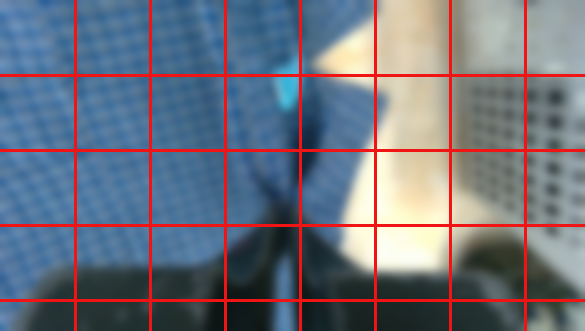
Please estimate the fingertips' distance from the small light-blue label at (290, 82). 68 millimeters
